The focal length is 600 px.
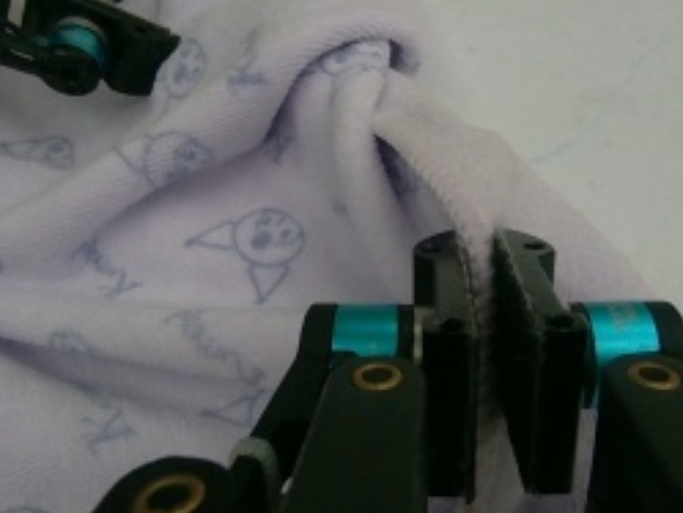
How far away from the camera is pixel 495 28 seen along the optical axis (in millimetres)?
200

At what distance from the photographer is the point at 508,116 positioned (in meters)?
0.182

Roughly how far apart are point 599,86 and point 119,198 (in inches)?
5.68

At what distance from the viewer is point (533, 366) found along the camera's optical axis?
3.02 inches

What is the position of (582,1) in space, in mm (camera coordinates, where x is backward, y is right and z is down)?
(-200, 85, -90)

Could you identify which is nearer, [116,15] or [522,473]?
[522,473]

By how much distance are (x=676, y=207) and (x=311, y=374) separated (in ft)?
0.426

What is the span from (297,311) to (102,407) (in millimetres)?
48

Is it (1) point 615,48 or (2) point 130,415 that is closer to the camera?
(2) point 130,415

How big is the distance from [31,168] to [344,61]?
0.311 feet

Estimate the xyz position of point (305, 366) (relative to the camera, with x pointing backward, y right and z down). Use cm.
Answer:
(-7.8, -0.4, 1.4)

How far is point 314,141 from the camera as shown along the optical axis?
153 millimetres

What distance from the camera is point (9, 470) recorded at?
12.7 centimetres

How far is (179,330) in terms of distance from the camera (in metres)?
0.139

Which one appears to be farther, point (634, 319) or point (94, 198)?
point (94, 198)

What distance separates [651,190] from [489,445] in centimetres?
10.7

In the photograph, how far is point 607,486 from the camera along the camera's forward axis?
2.67 inches

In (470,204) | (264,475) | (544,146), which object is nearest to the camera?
(264,475)

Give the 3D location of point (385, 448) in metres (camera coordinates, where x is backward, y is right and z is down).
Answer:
(-0.059, 0.004, 0.019)

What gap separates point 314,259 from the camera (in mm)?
153

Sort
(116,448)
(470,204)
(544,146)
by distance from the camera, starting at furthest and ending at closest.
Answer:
(544,146) > (116,448) > (470,204)

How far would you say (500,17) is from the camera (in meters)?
0.203

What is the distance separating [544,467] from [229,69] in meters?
0.124
